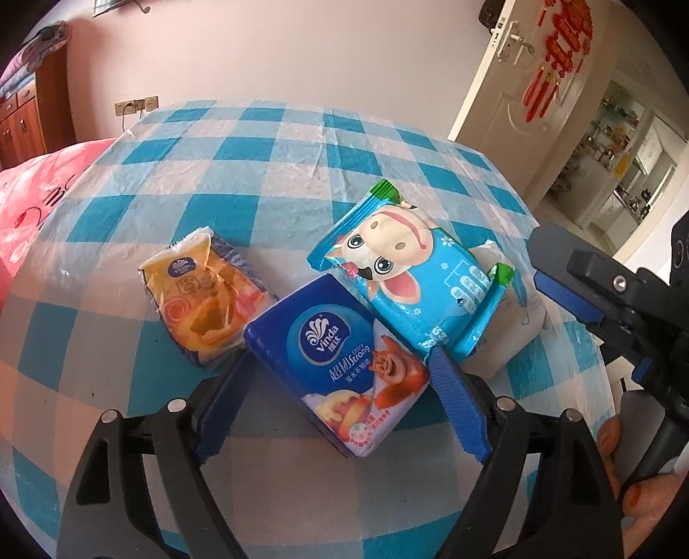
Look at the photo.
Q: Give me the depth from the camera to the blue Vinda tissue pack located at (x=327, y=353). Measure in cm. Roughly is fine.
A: Close to 10 centimeters.
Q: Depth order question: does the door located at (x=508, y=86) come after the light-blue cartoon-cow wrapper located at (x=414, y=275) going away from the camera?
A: yes
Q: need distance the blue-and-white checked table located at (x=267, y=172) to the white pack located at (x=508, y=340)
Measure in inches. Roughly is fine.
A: It's about 9 inches.
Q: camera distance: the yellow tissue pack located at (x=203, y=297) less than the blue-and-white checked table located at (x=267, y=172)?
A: yes
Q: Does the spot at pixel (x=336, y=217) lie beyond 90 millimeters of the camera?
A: yes
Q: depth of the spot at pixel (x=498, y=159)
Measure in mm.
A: The camera is 1024 millimeters from the spot at pixel (x=498, y=159).
